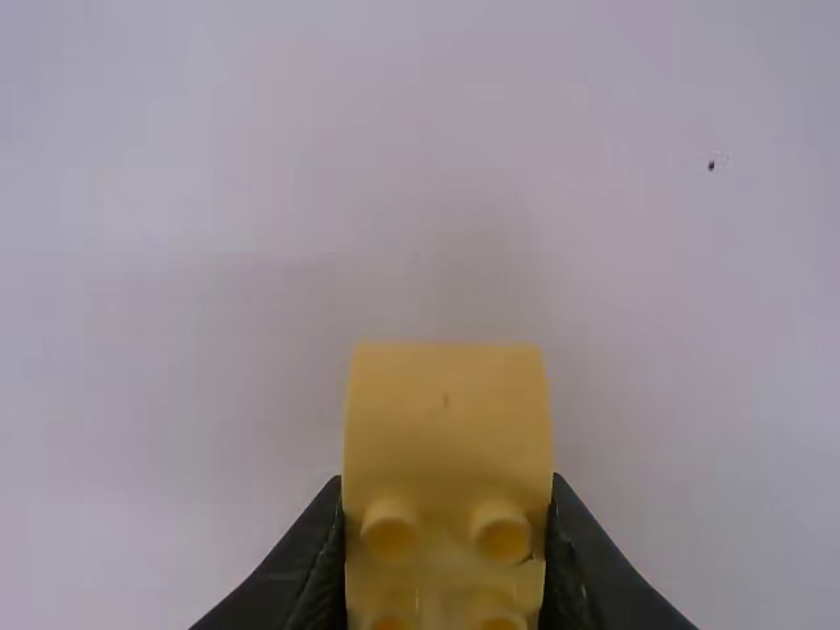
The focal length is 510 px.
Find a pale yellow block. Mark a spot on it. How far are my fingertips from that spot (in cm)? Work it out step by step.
Where the fingertips would meet: pixel (433, 506), depth ≈ 9.5 cm
Pale yellow block: pixel (448, 486), depth ≈ 7.6 cm
Ahead = object depth − fingertip depth = 7.6 − 9.5 = -1.9 cm
Right of the fingertips ≈ 0.2 cm
Down from the fingertips ≈ -1.0 cm
Straight-line distance = √(ahead² + right² + down²) = √((-1.9)² + 0.2² + (-1.0)²) = 2.2 cm
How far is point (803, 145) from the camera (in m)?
0.125
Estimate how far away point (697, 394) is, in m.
0.134
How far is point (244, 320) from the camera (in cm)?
14.3
